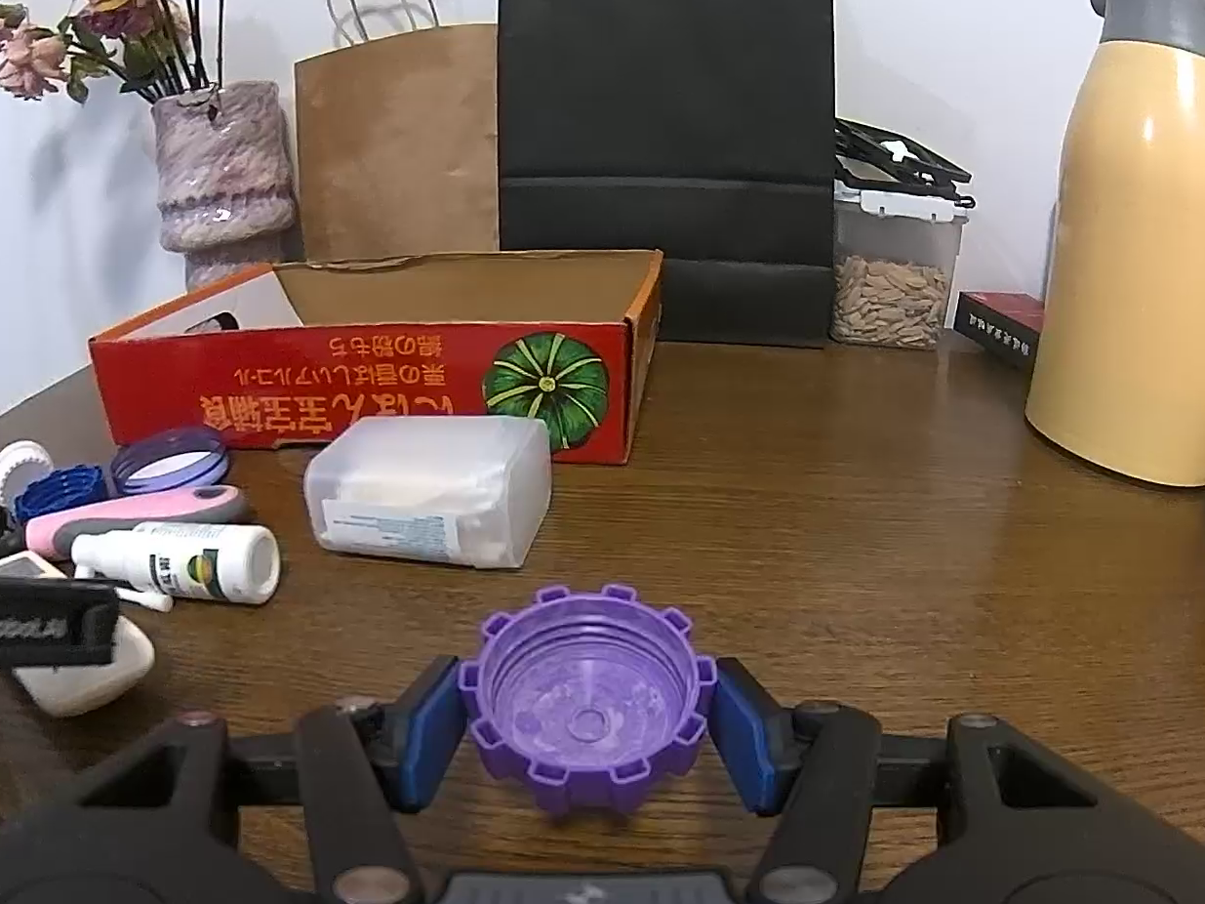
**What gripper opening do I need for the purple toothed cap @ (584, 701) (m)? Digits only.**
0.046

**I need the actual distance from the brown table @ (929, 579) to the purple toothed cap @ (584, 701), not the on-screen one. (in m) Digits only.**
0.180

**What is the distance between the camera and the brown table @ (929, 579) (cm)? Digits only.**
26.3

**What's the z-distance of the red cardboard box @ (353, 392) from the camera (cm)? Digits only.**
35.3

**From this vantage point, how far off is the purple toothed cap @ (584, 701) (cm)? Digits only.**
14.3

